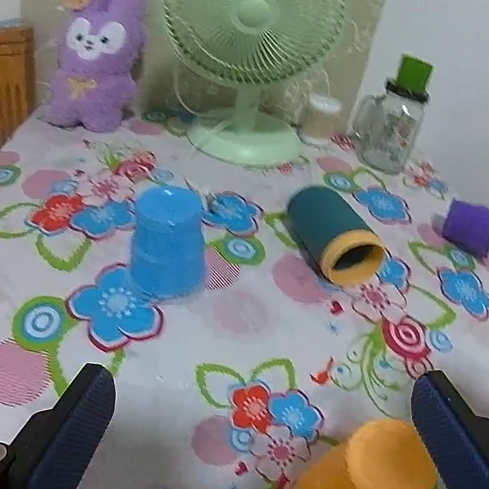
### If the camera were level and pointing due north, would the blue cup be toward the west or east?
west

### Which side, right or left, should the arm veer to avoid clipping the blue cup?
right

